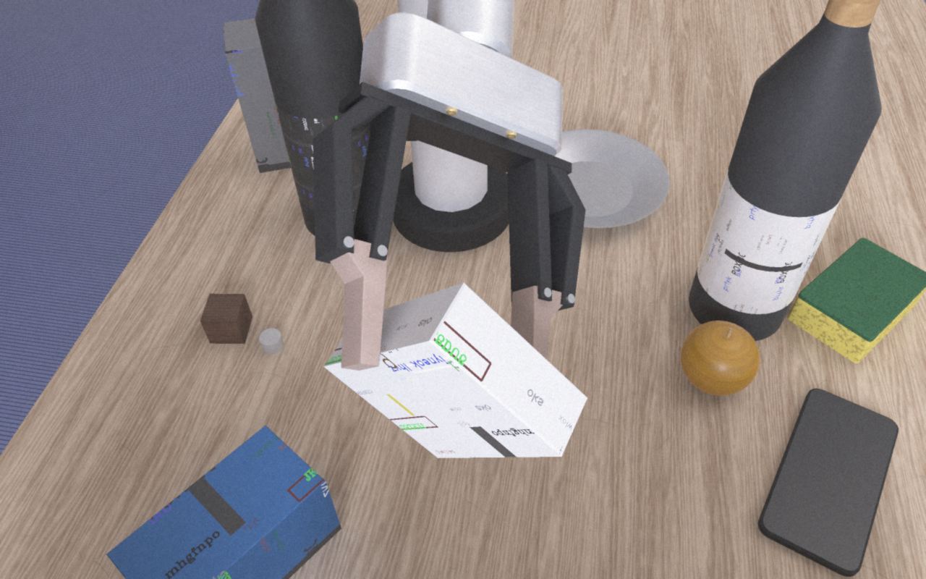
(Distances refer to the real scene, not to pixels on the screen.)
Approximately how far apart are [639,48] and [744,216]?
0.51 m

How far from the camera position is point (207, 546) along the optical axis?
0.48 meters

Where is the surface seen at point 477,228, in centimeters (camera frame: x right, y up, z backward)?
(1.5, 6.1, -74.6)

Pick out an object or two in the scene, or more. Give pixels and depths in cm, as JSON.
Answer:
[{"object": "sponge", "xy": [859, 299], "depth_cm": 66.4}, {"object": "phone", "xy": [830, 482], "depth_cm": 58.0}]

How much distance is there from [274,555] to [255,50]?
0.49 meters

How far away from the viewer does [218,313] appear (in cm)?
67.5

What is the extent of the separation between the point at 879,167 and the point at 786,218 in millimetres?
364

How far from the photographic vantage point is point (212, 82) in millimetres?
2216

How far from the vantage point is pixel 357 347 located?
29.2 cm

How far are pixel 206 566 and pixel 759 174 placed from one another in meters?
0.47

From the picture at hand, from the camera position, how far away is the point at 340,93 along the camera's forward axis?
65.4cm

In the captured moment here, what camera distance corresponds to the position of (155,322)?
2.340ft

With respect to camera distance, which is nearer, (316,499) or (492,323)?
(492,323)

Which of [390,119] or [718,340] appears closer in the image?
[390,119]

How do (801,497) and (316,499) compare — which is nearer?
(316,499)

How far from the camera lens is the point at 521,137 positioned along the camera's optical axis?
1.155 feet

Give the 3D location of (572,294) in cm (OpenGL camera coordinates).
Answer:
(5.3, -0.2, -35.8)

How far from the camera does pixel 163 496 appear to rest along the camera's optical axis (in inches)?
23.34
